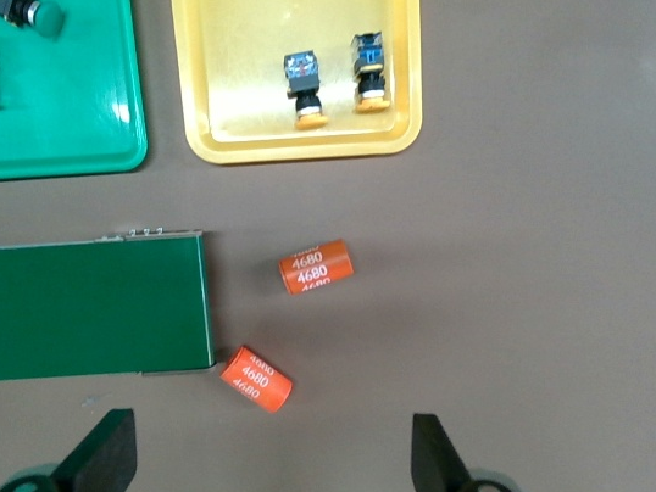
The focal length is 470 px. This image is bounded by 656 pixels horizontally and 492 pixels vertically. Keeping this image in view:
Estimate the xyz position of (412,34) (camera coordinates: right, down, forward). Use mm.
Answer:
(92, -231, 521)

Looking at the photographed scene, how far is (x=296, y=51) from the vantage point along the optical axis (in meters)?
0.541

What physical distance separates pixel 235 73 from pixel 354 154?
0.164 metres

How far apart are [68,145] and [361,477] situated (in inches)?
22.30

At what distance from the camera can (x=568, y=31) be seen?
55.6cm

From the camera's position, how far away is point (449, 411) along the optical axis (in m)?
0.629

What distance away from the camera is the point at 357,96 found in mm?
553

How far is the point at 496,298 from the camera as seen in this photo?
606 millimetres

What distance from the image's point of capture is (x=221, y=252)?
1.882ft

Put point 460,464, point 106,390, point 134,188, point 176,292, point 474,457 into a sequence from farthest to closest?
point 474,457 > point 106,390 > point 134,188 > point 176,292 > point 460,464

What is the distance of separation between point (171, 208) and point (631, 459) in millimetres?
703

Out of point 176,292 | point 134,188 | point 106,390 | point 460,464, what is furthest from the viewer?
point 106,390

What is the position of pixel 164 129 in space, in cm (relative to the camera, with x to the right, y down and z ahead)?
(-19.2, -13.6, 54.4)

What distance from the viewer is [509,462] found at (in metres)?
0.648

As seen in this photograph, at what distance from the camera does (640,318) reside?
2.047 ft

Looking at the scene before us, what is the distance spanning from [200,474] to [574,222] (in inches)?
23.09

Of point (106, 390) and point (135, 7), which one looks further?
point (106, 390)

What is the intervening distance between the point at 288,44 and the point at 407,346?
396 millimetres

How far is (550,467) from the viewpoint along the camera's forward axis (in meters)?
0.653

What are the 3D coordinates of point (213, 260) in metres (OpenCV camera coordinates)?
(-0.140, 0.017, 0.574)

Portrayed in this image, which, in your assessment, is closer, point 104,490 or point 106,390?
point 104,490

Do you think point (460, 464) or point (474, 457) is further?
point (474, 457)

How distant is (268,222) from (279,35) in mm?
214
